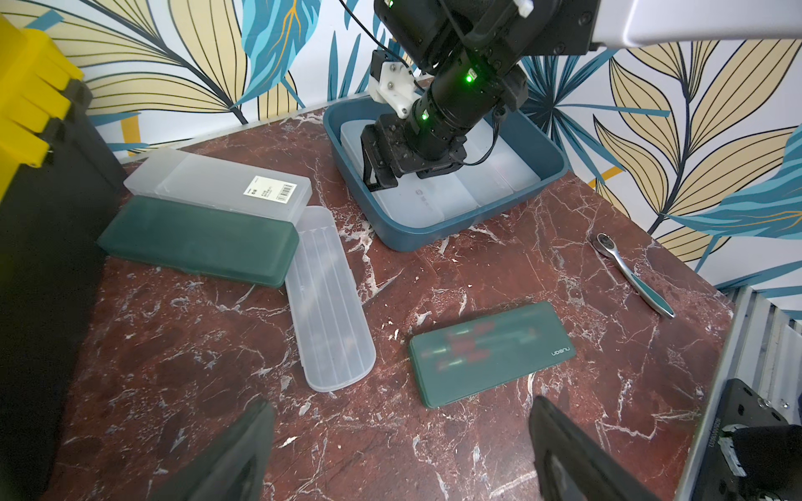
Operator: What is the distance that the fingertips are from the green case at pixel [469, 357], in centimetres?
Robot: 23.9
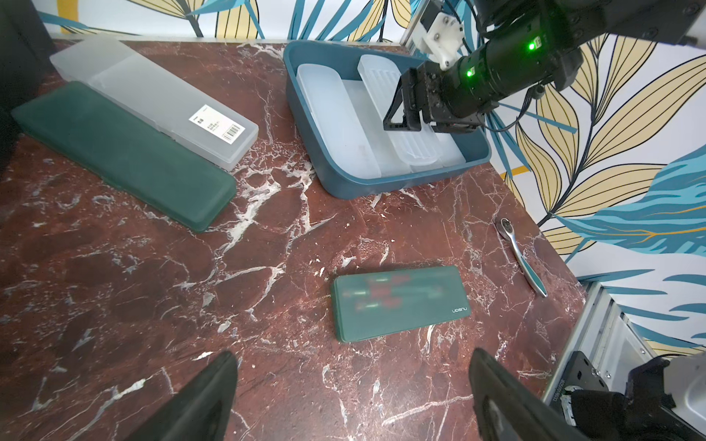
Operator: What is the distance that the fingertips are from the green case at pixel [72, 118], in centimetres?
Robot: 35.6
